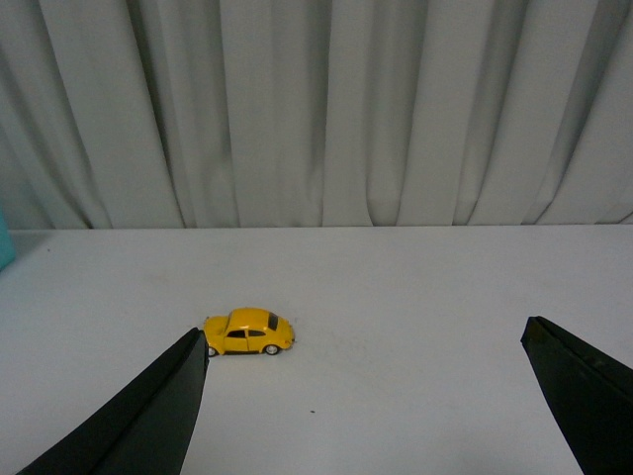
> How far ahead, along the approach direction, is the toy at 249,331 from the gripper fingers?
Something like 9.0 in.
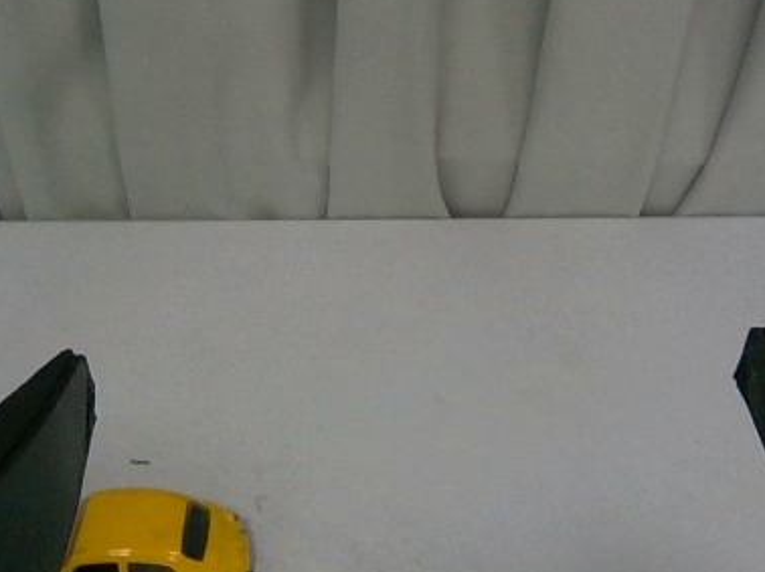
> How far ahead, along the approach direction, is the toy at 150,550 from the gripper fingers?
Something like 5.1 in.
